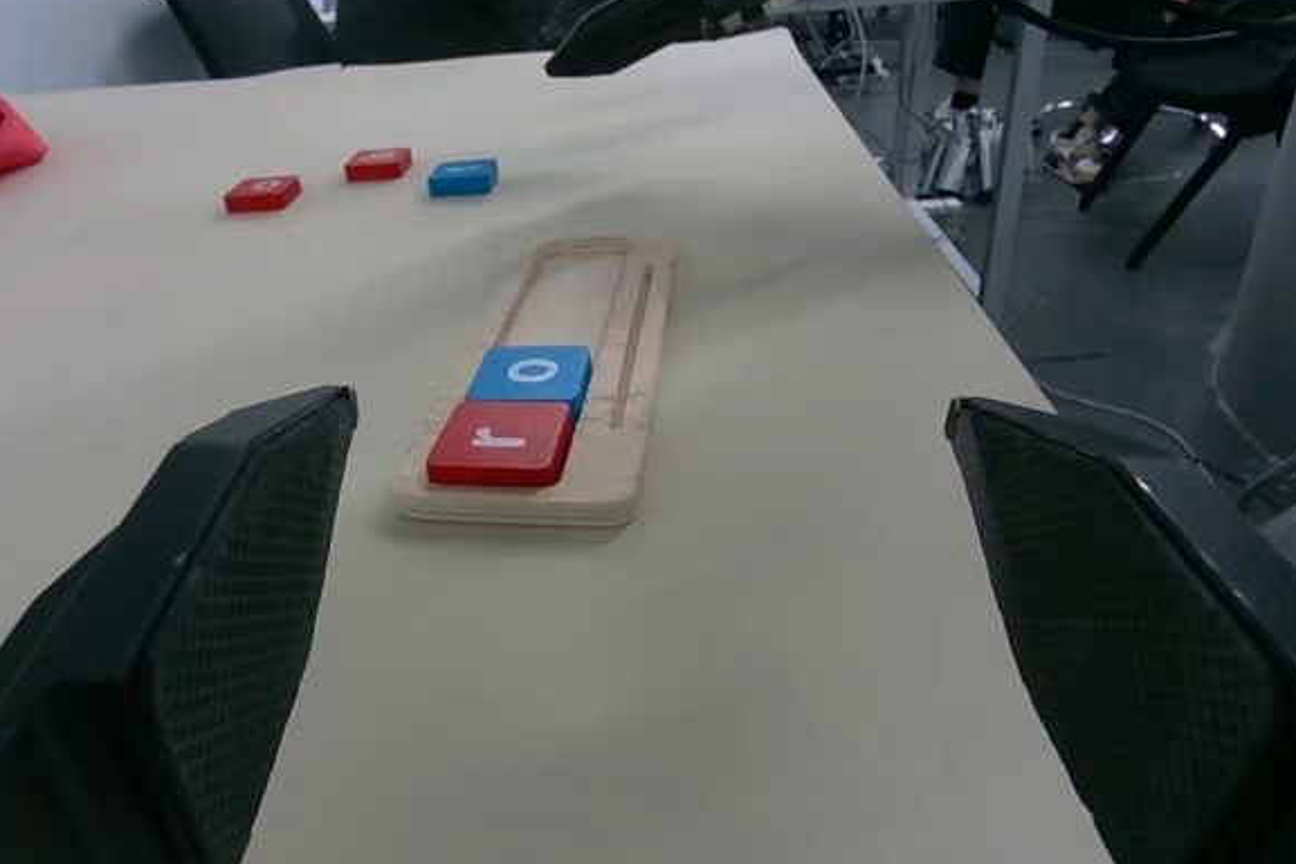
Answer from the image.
[request] Estimate the red block at (497, 443)'s real width, not how big it looks in the image. In cm, please.
[reply] Best guess: 3.1 cm.
[request] how far apart the pale wooden tray at (598, 295) and the blue block at (517, 373)
In cm, please.
[reply] That's roughly 6.8 cm.
